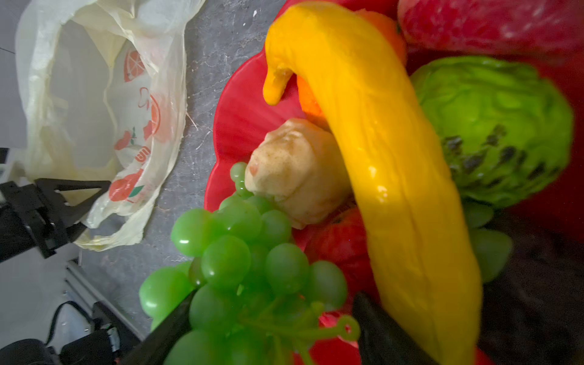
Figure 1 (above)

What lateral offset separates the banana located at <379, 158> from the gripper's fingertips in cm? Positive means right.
3.3
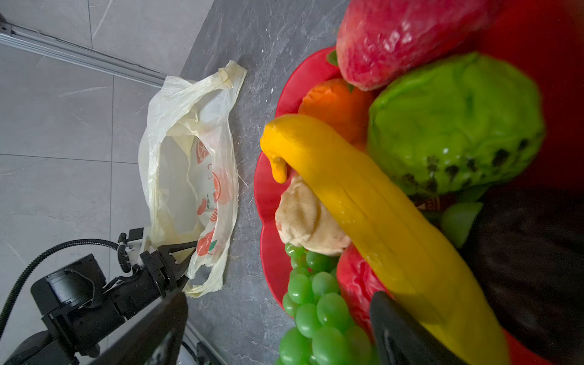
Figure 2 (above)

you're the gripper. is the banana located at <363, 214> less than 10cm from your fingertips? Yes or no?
yes
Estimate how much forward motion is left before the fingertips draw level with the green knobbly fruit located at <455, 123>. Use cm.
2.5
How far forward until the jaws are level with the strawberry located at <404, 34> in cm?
4.9
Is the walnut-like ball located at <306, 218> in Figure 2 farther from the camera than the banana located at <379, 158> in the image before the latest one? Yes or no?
yes
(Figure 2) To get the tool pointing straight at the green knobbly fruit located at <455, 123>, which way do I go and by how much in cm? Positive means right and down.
(7.5, -7.0)
